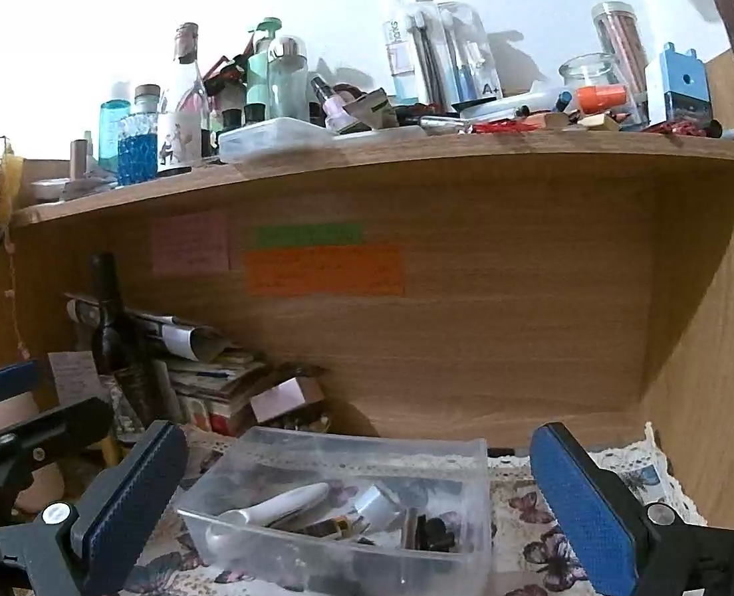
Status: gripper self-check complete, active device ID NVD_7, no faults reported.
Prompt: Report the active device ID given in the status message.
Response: The active device ID is NVD_7.

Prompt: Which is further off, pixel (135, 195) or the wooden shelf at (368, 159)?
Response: Pixel (135, 195).

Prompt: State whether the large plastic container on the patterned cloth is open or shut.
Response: Open at the top.

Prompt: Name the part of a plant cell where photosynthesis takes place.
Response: Photosynthesis takes place in the chloroplasts.

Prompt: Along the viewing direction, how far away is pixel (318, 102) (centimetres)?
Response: 39.8 cm.

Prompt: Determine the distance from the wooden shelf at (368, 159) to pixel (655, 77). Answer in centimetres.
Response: 28.8 cm.

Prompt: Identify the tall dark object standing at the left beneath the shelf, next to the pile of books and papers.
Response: It is a dark glass bottle.

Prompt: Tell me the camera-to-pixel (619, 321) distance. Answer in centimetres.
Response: 44.2 cm.

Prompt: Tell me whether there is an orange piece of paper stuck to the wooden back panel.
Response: Yes, an orange piece of paper is stuck to the back panel.

